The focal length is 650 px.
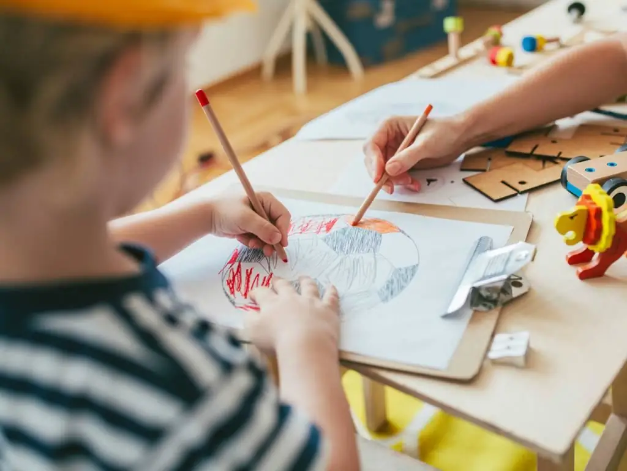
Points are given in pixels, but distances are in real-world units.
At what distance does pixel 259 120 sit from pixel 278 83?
1.39 feet

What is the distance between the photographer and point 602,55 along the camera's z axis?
0.86m

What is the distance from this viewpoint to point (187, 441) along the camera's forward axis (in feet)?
1.23

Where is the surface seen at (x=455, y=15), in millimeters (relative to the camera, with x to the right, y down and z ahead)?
(695, -1077, 3184)

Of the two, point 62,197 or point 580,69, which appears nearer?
point 62,197

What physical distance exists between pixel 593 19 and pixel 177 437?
3.99 ft

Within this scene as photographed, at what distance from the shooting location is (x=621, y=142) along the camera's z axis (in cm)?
80

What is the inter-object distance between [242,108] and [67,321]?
226cm

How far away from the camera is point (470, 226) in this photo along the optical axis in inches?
27.2

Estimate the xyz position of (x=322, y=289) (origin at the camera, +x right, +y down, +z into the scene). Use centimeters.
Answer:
(1, 5, 63)

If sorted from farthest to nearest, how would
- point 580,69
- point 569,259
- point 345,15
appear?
point 345,15 > point 580,69 > point 569,259

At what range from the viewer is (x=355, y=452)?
490 mm

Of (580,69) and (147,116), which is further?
(580,69)

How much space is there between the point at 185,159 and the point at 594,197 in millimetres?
1715

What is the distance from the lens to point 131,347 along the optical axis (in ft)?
1.22

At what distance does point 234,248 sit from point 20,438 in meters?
0.37

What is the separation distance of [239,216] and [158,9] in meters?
0.40

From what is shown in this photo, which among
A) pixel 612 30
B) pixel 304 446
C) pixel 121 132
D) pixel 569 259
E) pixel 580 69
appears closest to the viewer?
pixel 121 132

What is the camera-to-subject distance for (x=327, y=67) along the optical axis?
9.46ft

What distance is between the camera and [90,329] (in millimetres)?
367

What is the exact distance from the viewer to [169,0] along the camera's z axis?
31 cm

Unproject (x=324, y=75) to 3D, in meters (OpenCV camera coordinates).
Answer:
(0.05, -0.69, 2.79)

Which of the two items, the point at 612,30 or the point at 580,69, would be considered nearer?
the point at 580,69
